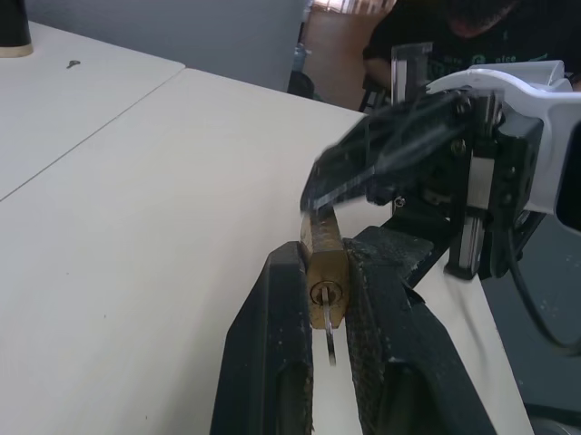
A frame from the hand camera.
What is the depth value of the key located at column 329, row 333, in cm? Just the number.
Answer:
9.1
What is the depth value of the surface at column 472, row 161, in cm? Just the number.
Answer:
12.8
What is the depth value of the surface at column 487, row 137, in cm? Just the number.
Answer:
12.3
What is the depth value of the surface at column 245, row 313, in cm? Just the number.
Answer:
7.1
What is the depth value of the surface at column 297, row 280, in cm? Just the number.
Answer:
7.8
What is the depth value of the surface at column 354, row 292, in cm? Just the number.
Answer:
8.3
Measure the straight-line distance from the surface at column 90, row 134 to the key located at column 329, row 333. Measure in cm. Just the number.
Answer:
33.9
